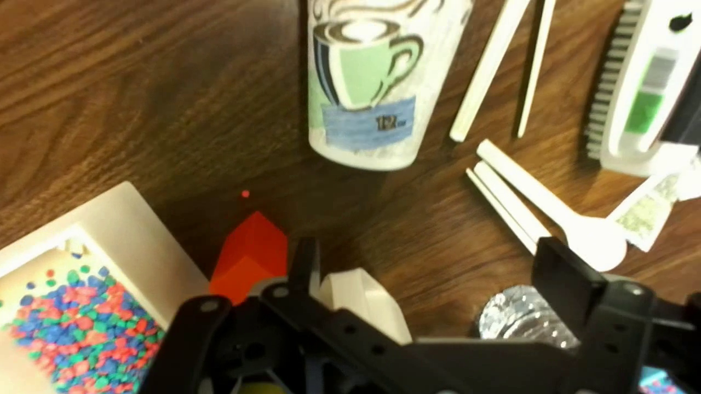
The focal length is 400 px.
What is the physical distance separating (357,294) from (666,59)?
21.6 centimetres

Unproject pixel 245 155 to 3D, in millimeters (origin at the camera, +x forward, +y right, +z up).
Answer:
(245, -66, 27)

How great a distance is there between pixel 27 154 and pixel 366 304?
0.214 metres

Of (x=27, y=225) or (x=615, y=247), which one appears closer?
(x=27, y=225)

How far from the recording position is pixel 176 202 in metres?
0.251

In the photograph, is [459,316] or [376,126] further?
[459,316]

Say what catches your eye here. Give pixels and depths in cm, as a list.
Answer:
- cups (378,131): 17.7 cm

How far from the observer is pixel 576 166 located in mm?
276

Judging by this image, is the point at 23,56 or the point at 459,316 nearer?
the point at 23,56

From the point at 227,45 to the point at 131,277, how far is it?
13.2 centimetres

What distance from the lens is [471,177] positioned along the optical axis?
26.2cm

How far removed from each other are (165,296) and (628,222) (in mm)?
317

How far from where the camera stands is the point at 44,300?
0.249 meters

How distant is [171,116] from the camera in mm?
232

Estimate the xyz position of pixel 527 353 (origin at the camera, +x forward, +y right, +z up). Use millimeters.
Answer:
(92, 40, -35)

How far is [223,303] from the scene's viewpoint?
10.9 cm

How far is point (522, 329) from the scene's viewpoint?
27.4 centimetres

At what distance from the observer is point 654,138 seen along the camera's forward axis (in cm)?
22.5
